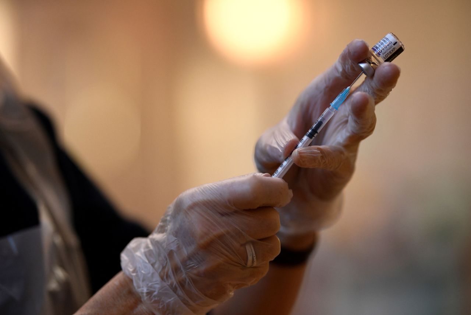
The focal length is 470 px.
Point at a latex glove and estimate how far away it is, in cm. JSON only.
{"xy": [328, 144], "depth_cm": 38.1}
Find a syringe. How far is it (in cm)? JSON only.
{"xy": [314, 129], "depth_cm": 36.5}
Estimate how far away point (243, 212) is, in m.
0.342
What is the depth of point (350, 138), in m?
0.363
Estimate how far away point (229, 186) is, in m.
0.338
